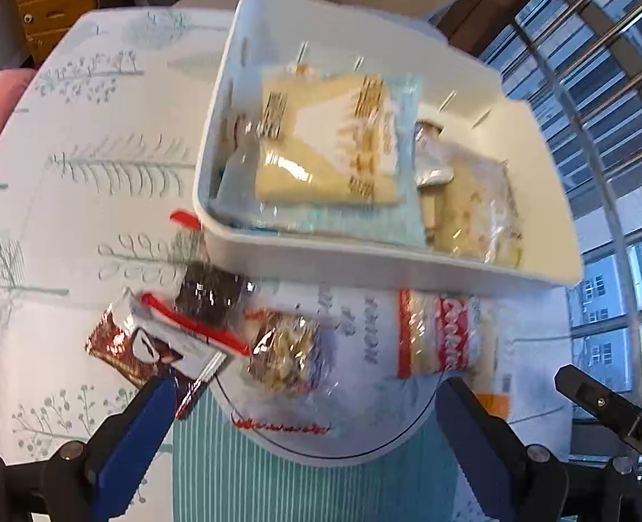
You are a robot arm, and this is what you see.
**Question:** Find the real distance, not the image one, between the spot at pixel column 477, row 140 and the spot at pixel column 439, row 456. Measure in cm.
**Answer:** 35.8 cm.

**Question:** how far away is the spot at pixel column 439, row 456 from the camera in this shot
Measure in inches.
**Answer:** 9.3 in.

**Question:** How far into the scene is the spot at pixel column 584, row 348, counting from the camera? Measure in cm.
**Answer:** 42.3 cm.

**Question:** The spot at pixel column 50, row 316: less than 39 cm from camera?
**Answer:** Yes.

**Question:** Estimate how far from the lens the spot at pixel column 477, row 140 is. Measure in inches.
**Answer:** 14.9 in.

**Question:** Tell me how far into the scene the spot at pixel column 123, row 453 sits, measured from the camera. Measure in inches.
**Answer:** 2.5 in.

